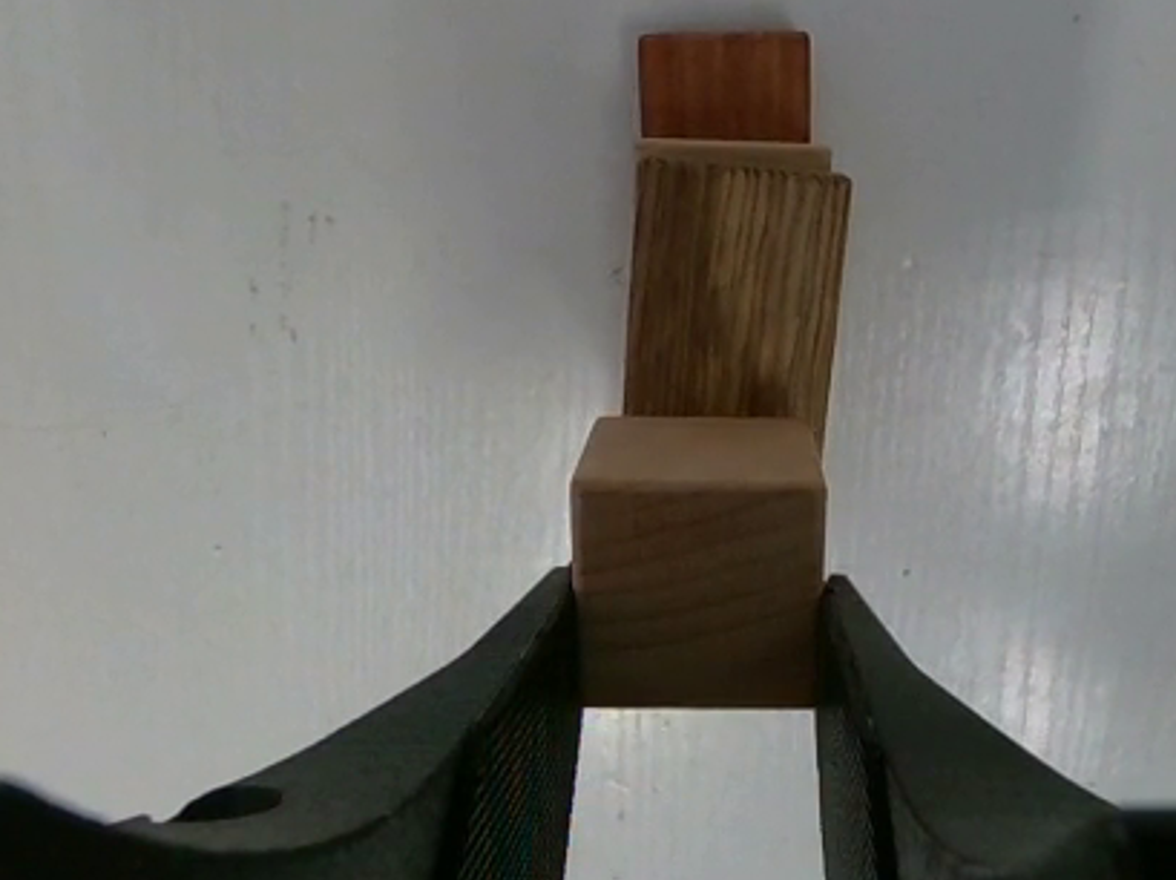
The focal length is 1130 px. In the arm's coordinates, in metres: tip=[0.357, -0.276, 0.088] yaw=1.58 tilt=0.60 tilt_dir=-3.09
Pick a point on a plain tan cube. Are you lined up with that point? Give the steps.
Plain tan cube: at (697, 510)
Going straight down, the gripper lands at: (701, 595)
Gap right in the image ≈ 0.000 m
Gap up in the image ≈ 0.016 m
Image right, in the arm's axes = (cos(yaw), sin(yaw)) = (cos(1.58), sin(1.58)) = (-0.009, 1.000)
Image up, in the arm's axes = (-sin(yaw), cos(yaw)) = (-1.000, -0.009)
Move = gap right × image right + gap up × image up = 0.000 × (-0.009, 1.000) + 0.016 × (-1.000, -0.009) = (-0.016, 0.000) m
New position = tip + move = (0.357, -0.276) + (-0.016, 0.000) = (0.341, -0.276) m
Length of the move = √((-0.016)² + 0.000²) = 0.016 m
Lined up (within 0.02 m)? 0.016 < 0.02, so yes
